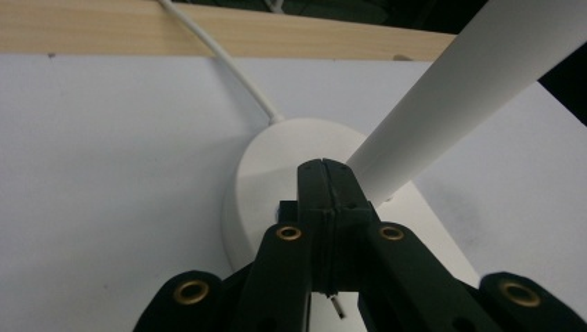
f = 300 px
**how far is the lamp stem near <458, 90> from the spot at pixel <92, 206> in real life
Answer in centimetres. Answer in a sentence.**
That's roughly 14.1 cm.

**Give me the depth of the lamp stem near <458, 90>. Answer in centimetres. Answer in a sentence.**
The lamp stem near <458, 90> sits about 7.9 cm away.

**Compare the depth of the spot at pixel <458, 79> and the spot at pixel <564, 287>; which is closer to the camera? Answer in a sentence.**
The spot at pixel <458, 79> is the nearer one.

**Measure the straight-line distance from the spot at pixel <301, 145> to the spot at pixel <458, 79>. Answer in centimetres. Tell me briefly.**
7.9 cm or so.

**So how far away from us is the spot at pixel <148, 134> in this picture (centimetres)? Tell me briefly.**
Maybe 15.4 cm.

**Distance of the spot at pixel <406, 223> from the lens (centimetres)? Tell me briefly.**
Looks like 14.2 cm.

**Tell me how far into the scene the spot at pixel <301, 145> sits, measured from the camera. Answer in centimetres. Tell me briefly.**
About 14.5 cm from the camera.

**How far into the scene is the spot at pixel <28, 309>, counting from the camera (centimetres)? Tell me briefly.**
Maybe 10.1 cm.

